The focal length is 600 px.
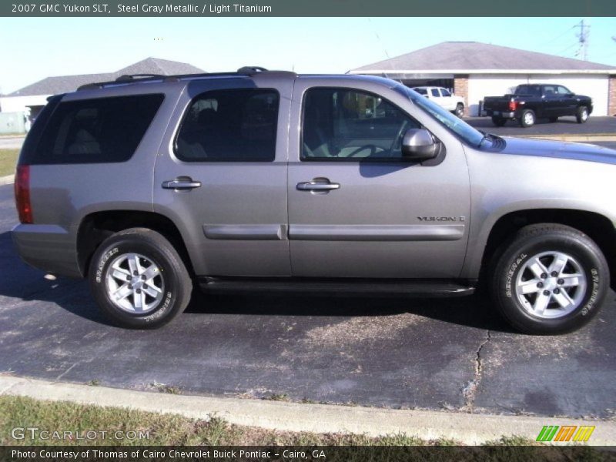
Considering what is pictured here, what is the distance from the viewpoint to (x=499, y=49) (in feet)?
137

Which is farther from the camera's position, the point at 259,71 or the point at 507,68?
the point at 507,68

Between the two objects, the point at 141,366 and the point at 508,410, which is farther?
the point at 141,366

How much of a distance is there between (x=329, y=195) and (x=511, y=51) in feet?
135

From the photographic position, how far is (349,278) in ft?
14.8

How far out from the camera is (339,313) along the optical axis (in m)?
5.04

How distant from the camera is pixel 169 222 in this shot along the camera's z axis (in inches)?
185

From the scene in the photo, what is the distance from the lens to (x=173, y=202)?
451 centimetres

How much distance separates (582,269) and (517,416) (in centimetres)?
140

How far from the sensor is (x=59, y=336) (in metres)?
4.79

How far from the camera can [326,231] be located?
4.34 meters

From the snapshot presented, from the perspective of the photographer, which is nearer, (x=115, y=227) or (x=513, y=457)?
(x=513, y=457)

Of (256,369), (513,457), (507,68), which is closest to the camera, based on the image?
(513,457)

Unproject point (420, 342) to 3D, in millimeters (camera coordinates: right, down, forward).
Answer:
(820, 809, 4379)

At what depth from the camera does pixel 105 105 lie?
4.83 meters

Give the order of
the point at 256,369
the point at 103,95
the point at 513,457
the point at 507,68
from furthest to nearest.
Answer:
1. the point at 507,68
2. the point at 103,95
3. the point at 256,369
4. the point at 513,457

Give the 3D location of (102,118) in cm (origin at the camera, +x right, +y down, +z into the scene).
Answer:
(-164, -89, 480)

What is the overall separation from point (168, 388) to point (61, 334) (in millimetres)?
1495

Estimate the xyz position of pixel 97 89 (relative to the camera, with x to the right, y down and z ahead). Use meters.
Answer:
(-1.72, -1.15, 4.91)

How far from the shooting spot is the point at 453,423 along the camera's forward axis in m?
3.19

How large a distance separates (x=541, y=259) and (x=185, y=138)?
110 inches

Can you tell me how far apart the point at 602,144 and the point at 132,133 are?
1648 cm

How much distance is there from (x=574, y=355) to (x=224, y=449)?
2458 mm
